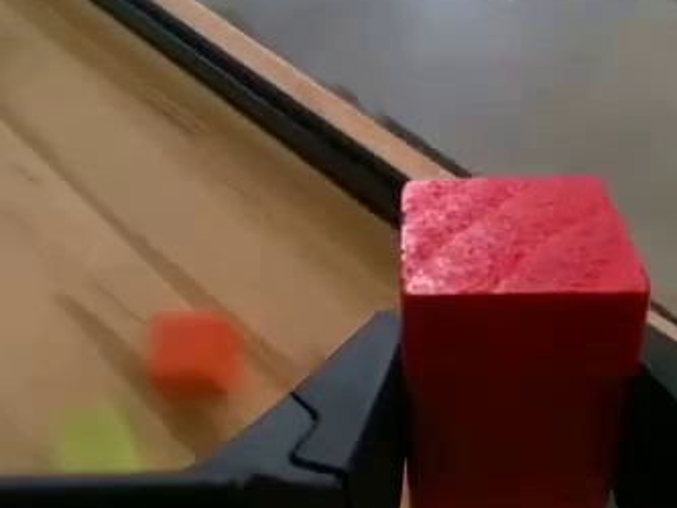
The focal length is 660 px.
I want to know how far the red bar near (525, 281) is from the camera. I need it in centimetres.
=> 7.9 cm.
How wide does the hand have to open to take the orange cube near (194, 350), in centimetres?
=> 3.9 cm.
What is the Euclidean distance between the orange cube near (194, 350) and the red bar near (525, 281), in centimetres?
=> 23.8 cm.
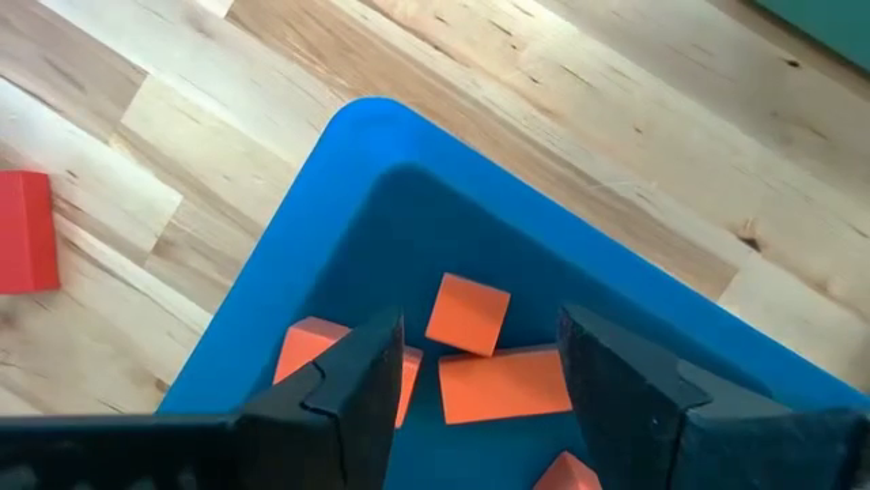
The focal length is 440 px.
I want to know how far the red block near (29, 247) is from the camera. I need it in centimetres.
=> 21.8 cm.
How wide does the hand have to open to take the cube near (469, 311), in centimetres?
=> 3.0 cm.
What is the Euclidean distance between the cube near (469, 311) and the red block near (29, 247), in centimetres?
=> 22.1 cm.
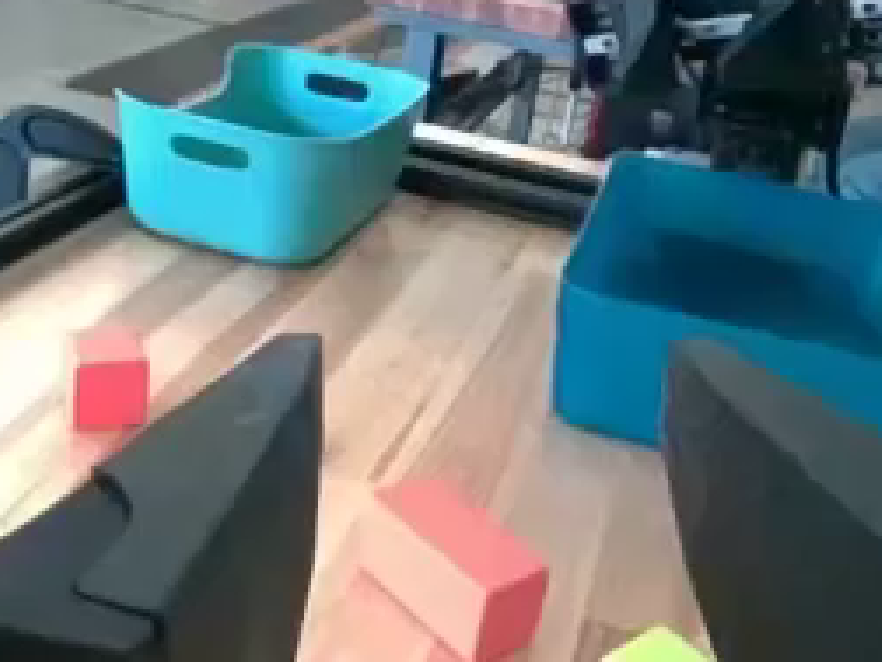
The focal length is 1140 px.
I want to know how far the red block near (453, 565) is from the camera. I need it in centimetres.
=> 35.1 cm.
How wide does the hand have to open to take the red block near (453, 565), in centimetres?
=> 3.8 cm.
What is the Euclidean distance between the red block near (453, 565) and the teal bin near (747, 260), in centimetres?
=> 40.7 cm.
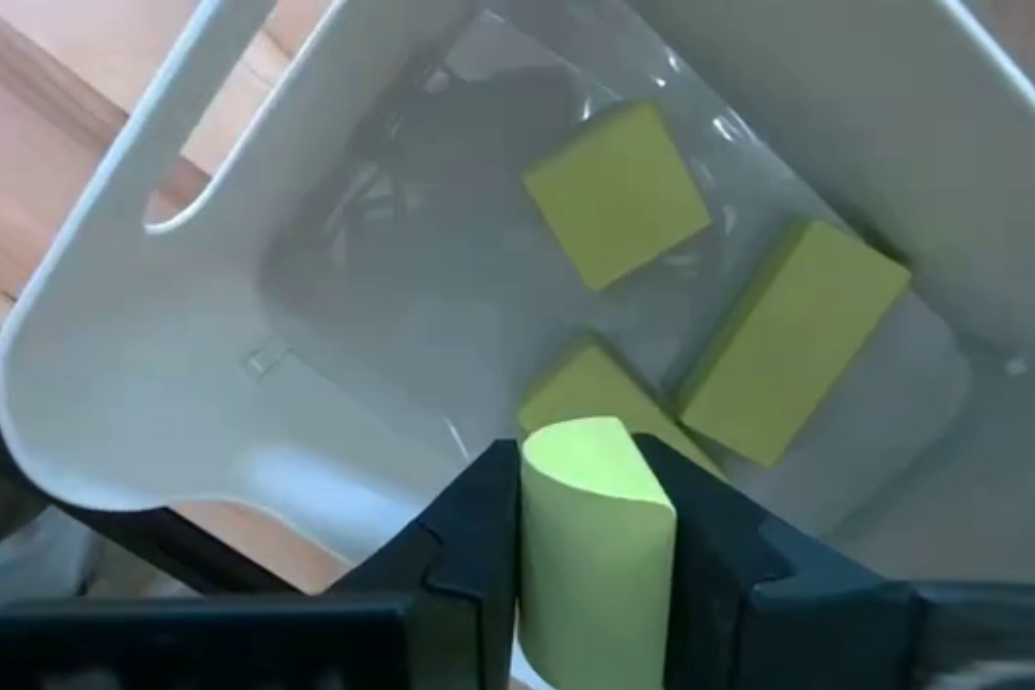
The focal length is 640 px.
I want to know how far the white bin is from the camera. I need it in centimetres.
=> 12.9 cm.
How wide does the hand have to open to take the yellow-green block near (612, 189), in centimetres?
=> 3.2 cm.
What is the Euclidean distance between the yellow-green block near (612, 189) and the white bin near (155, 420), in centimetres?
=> 10.8 cm.
